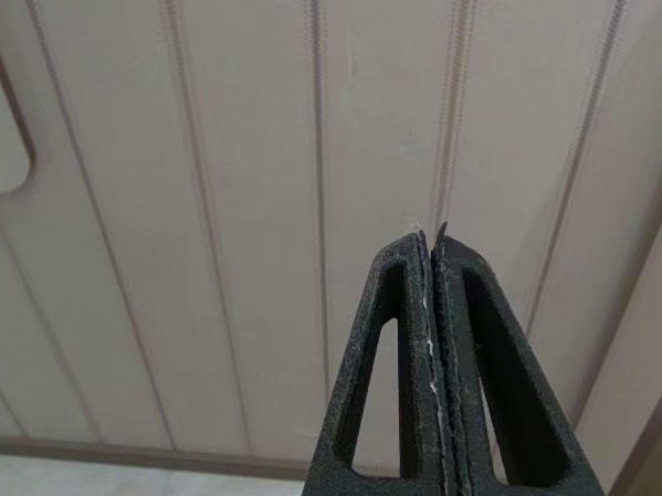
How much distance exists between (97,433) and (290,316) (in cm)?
41.3

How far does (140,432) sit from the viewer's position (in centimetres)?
104.5

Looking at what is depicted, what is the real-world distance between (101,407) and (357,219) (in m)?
0.509

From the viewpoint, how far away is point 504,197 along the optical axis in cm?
68.8

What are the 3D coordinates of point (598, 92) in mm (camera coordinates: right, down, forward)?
(225, -131, 602)

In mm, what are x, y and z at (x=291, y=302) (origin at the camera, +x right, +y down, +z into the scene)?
(-44, 62, 823)

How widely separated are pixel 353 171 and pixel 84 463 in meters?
0.692

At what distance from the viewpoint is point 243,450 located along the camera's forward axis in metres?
1.056

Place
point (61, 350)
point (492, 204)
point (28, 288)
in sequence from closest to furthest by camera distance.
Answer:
point (492, 204)
point (28, 288)
point (61, 350)

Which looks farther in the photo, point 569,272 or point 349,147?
point 569,272

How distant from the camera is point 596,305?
76.9 cm

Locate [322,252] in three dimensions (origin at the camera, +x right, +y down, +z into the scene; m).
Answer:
(-0.008, 0.005, 0.766)

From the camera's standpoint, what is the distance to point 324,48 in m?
0.605

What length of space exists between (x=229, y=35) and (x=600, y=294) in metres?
0.459

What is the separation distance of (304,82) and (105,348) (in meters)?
0.470

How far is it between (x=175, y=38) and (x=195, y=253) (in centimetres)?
24.9

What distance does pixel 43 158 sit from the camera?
714 mm

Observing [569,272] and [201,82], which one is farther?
[569,272]

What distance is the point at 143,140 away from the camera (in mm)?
688

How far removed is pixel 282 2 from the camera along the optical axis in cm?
58.1

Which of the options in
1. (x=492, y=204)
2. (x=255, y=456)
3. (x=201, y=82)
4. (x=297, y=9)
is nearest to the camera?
(x=297, y=9)

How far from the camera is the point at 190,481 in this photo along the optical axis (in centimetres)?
107.5

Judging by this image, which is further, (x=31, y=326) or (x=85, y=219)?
(x=31, y=326)
